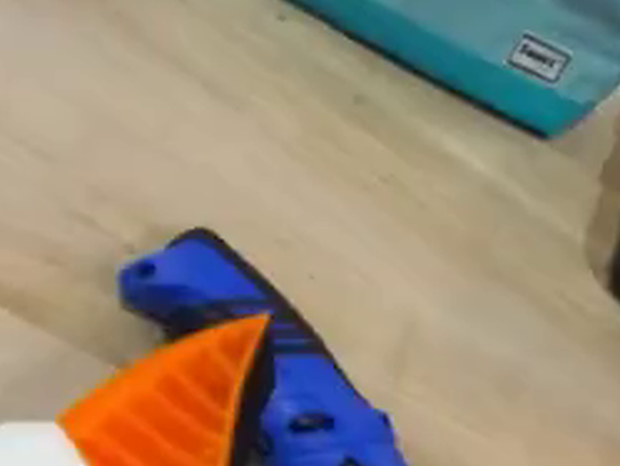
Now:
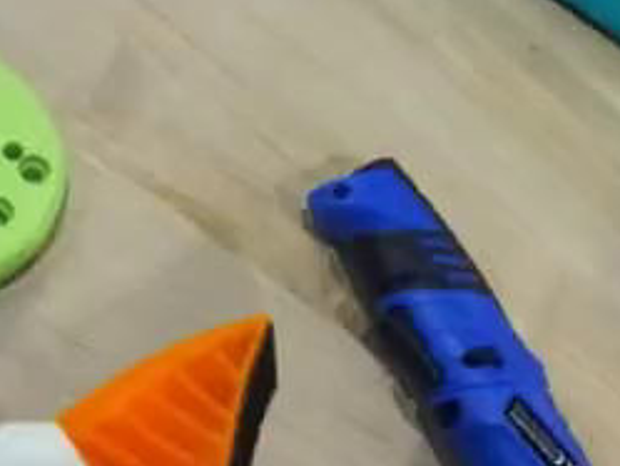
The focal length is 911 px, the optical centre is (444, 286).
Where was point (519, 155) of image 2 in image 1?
[352, 207]
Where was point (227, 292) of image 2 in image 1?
[51, 378]
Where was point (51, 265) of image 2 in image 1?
out of view
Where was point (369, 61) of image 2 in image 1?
[187, 127]
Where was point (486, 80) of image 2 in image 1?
[312, 136]
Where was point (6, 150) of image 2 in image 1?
out of view
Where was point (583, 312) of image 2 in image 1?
[433, 355]
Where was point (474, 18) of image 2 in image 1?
[294, 76]
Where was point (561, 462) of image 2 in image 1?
out of view
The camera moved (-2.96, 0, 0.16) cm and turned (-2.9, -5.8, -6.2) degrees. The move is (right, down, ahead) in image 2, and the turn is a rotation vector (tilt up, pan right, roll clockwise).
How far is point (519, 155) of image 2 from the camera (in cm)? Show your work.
In image 1: (352, 207)
Lens distortion: small
Without the rotation = (352, 207) rotated by (2.9, 5.8, 6.2) degrees = (456, 156)
Disparity in x = 456 − 519 = -63 px
Pixels from centre = 456 − 444 = 12 px
Depth = (focal length × move right − pixels from centre × move ahead) / disparity = (911 × (-2.96) − 12 × 0.16) / (-63) = (-2696.56 − 1.92) / (-63) = -2698.48 / (-63) = 42.8 cm
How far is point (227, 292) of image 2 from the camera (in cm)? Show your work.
In image 1: (51, 378)
Lens distortion: small
Without the rotation = (51, 378) rotated by (2.9, 5.8, 6.2) degrees = (152, 293)
Disparity in x = 152 − 227 = -75 px
Pixels from centre = 152 − 444 = -292 px
Depth = (focal length × move right − pixels from centre × move ahead) / disparity = (911 × (-2.96) − (-292) × 0.16) / (-75) = (-2696.56 − (-46.72)) / (-75) = -2649.84 / (-75) = 35.3 cm
